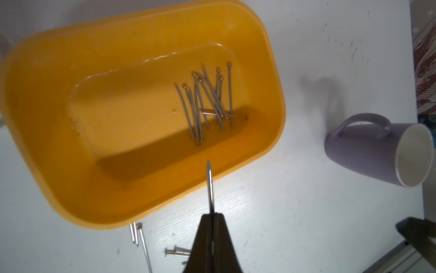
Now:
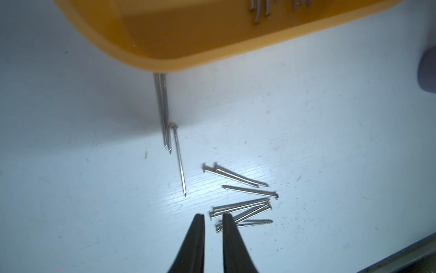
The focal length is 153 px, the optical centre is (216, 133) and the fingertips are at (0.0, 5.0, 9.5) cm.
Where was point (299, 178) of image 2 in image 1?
[245, 243]
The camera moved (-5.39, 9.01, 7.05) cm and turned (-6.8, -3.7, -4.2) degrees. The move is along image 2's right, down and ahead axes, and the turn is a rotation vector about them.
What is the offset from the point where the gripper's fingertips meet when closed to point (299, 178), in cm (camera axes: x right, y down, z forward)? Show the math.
Same point in image 1: (245, 243)
Lens distortion: small
Corrected for the turn = (245, 243) rotated by (6.8, 3.7, 4.2) degrees = (246, 221)
Parallax in x = 246 − 299 = -53 px
Pixels from centre = 246 − 216 = 30 px
Depth = (focal length × move right − pixels from centre × move ahead) / parallax = (153 × (-5.39) − 30 × 7.05) / (-53) = (-824.67 − 211.5) / (-53) = -1036.17 / (-53) = 19.6 cm
Right of the camera ≈ 10.7 cm
Down from the camera ≈ 5.3 cm
From the fingertips = (right, down, depth) − fingertips = (10.7, 5.3, 19.6) − (0.0, 5.0, 9.5) = (10.7, 0.3, 10.1) cm
If I closed now, would that point be between the fingertips? no
